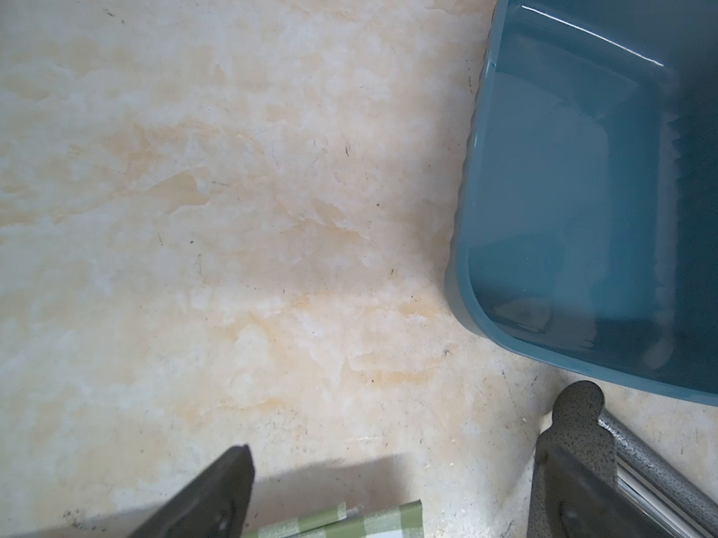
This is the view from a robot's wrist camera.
[INFO] depth of point (313, 188) (inches): 10.0
[INFO] nearest to cam (point (219, 261)|point (496, 109)): point (219, 261)
[INFO] point (515, 19) vs point (265, 365) farther: point (515, 19)
[INFO] point (136, 479) distance from point (496, 109) (inches): 15.5
